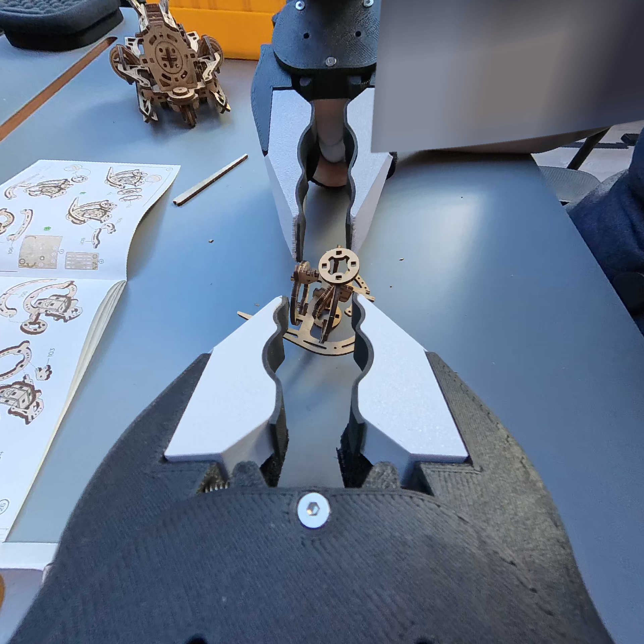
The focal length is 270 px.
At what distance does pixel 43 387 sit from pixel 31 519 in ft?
0.221

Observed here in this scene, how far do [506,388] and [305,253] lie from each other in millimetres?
173

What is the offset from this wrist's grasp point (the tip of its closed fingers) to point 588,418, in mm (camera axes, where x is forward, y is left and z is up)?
(12, -163, -73)

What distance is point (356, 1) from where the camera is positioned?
160 millimetres

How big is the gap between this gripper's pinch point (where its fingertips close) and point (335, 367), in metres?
0.051

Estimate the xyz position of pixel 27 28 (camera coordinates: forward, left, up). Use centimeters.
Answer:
(38.4, 41.8, 41.7)

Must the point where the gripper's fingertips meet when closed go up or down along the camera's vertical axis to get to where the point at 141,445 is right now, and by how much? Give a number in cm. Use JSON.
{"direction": "down", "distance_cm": 4.4}

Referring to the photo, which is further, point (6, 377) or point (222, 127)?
point (222, 127)

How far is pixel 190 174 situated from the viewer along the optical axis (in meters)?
0.270

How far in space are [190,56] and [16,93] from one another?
0.844 ft

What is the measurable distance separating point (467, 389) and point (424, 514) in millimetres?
41

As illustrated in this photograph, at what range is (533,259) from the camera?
22.8cm

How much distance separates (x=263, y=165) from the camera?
0.927 ft

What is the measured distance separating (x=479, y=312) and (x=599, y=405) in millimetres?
88

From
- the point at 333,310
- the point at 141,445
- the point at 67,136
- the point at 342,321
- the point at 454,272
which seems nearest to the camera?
the point at 141,445

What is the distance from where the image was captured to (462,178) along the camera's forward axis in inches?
11.07

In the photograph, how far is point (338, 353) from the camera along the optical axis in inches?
6.02

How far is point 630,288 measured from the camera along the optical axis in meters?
0.205

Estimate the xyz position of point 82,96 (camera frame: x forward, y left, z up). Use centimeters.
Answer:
(34.2, 30.3, 28.6)

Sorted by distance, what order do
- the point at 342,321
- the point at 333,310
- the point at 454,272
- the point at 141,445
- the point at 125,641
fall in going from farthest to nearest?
the point at 454,272, the point at 342,321, the point at 333,310, the point at 141,445, the point at 125,641

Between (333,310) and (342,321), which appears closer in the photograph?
(333,310)

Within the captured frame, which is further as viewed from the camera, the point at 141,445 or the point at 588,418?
the point at 588,418

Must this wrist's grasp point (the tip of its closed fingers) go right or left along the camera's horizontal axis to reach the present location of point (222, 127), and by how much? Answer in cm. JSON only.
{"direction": "left", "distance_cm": 11.5}

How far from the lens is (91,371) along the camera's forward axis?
0.169 m

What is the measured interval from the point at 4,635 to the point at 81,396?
0.099 meters

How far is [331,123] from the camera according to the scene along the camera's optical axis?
0.189m

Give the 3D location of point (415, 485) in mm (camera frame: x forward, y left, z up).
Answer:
(63, -22, -38)
